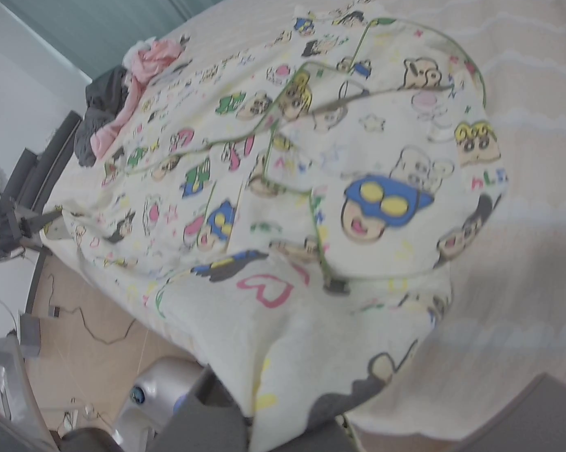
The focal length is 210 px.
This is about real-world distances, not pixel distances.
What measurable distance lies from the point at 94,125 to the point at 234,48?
0.53 metres

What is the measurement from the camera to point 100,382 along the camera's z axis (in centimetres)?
66.9

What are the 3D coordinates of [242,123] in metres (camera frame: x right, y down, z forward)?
(-0.046, -0.122, 0.230)

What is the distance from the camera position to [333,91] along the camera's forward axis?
18.8 centimetres

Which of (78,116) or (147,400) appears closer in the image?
(147,400)

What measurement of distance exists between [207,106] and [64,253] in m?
0.54

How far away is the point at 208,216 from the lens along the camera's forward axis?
0.655ft

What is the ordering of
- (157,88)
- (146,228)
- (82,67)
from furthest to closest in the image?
(82,67) > (157,88) > (146,228)

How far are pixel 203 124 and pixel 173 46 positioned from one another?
55.6 cm

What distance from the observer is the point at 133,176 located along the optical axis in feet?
0.90

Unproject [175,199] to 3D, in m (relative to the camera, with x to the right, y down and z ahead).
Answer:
(-0.127, -0.031, 0.228)

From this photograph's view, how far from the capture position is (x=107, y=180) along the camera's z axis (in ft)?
0.96

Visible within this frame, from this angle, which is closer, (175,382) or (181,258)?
(181,258)

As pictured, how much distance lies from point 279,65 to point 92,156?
59.8cm

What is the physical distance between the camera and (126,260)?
0.23 metres

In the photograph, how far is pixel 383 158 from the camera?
158 mm

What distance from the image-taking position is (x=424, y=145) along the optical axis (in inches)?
5.84

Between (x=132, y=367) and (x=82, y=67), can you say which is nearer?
(x=132, y=367)

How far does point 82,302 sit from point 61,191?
83.7cm

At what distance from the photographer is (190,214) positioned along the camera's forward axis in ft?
0.69

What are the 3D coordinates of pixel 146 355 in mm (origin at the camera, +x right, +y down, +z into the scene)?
(-528, 538, 662)

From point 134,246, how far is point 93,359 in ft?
3.84

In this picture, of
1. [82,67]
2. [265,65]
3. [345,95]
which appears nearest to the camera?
[345,95]
